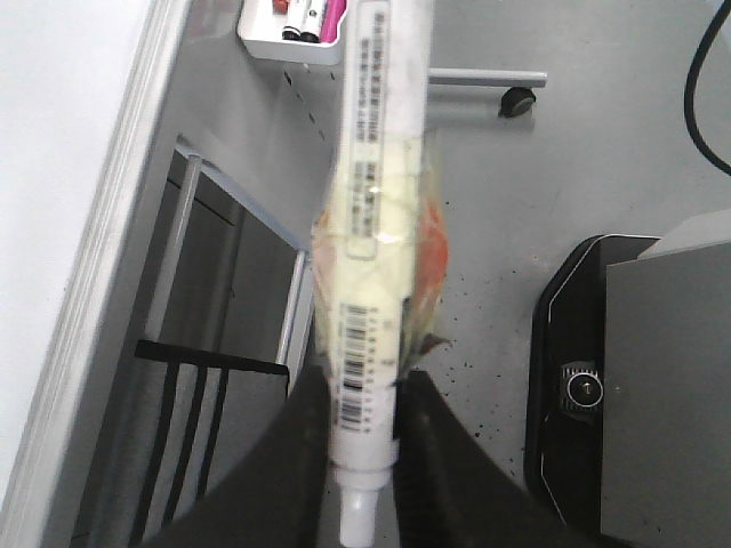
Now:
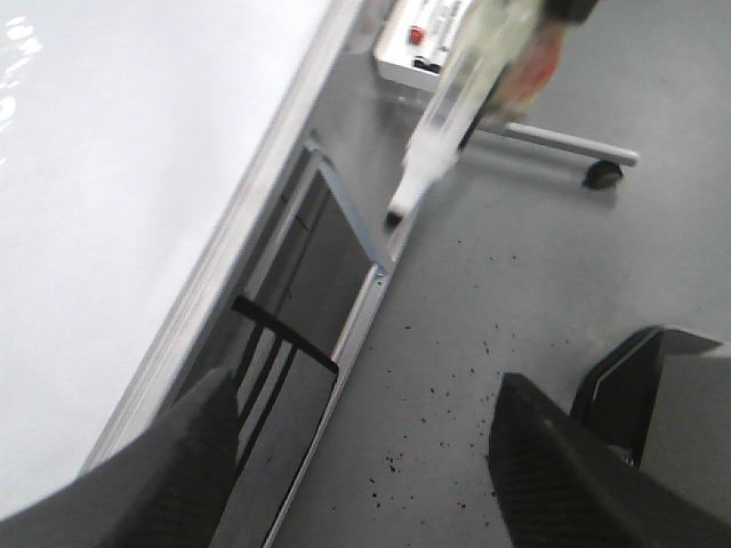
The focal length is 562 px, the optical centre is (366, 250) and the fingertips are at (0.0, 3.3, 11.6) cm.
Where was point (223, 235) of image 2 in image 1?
[79, 292]
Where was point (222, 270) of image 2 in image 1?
[86, 333]
